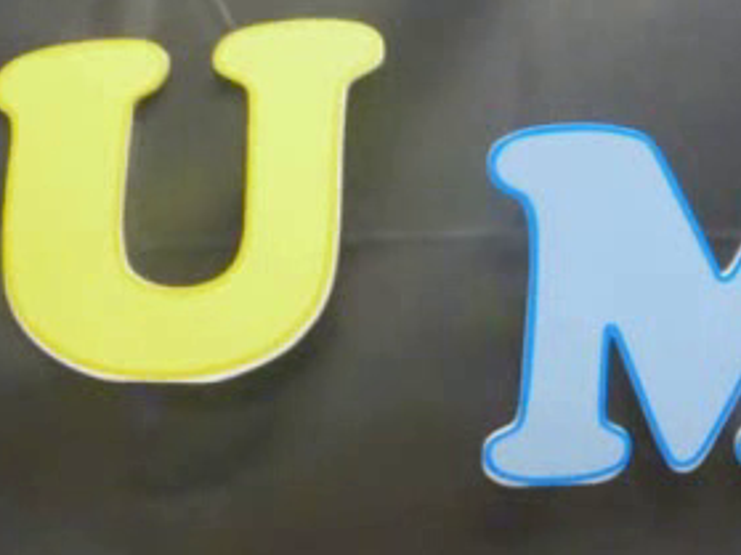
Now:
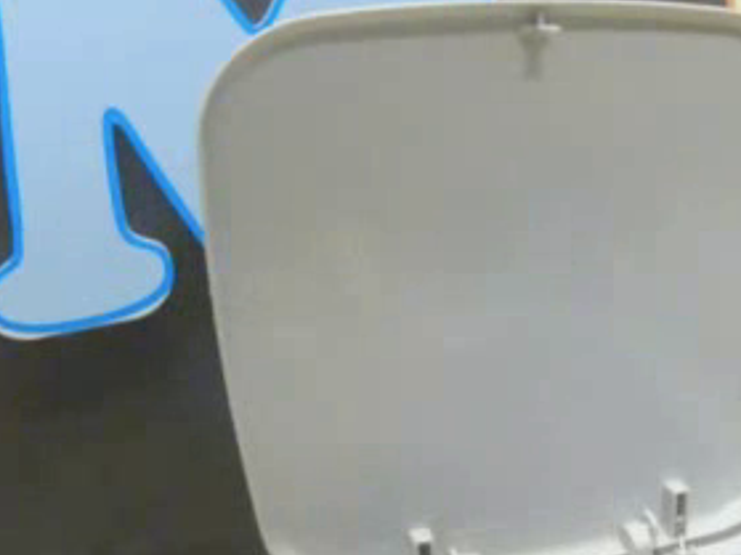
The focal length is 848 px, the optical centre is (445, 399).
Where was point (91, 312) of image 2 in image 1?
[563, 473]
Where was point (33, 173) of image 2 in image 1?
[545, 363]
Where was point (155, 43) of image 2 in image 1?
[649, 275]
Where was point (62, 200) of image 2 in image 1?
[562, 386]
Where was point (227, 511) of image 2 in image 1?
out of view
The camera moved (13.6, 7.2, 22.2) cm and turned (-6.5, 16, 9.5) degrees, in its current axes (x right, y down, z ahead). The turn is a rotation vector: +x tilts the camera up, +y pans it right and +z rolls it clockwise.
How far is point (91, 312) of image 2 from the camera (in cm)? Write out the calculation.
In image 1: (563, 473)
Lens distortion: too large to triangulate
Depth ≈ 49.5 cm
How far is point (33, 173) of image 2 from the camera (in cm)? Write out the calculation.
In image 1: (545, 363)
Lens distortion: too large to triangulate
Depth ≈ 46.9 cm
